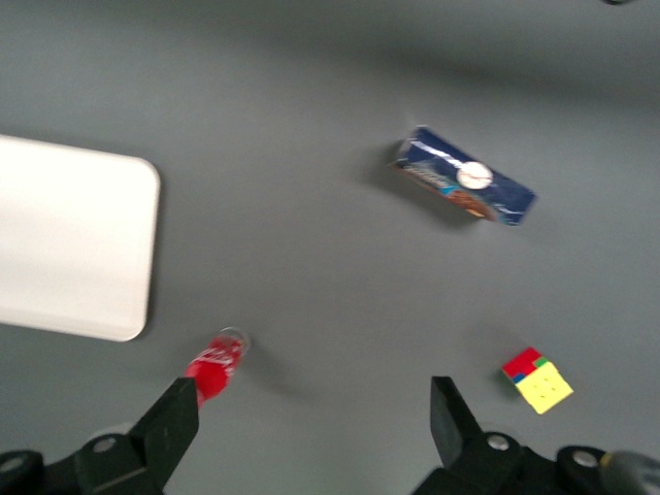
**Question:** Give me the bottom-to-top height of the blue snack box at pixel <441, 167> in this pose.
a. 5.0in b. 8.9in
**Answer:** a

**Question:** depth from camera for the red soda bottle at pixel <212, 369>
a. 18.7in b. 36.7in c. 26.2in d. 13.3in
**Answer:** a

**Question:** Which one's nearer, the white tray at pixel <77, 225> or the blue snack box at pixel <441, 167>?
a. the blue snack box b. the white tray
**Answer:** a

